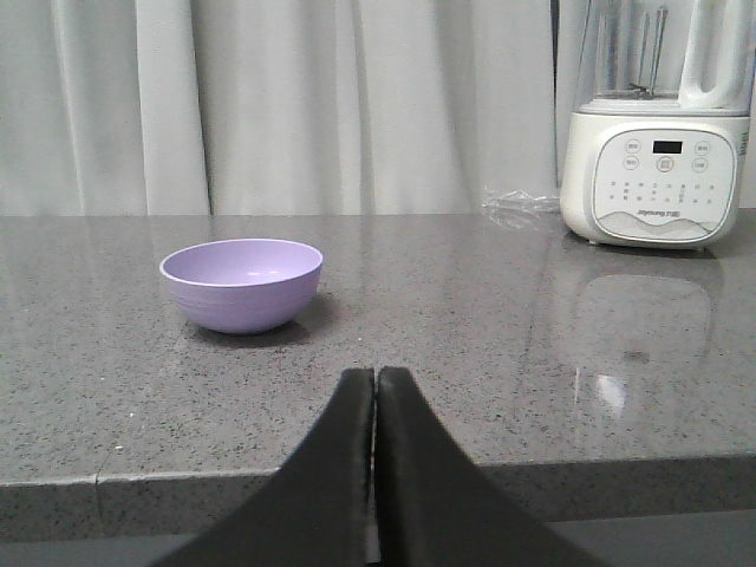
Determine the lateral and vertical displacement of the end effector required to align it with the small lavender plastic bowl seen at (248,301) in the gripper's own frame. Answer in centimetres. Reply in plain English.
The in-plane displacement from the gripper axis to the small lavender plastic bowl seen at (248,301) amounts to 9.5 centimetres to the left and 11.5 centimetres down.
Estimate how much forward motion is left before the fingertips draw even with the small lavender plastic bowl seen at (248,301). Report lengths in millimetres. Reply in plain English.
In the pointing direction, the distance still to close between the jaws and the small lavender plastic bowl seen at (248,301) is 304 millimetres.
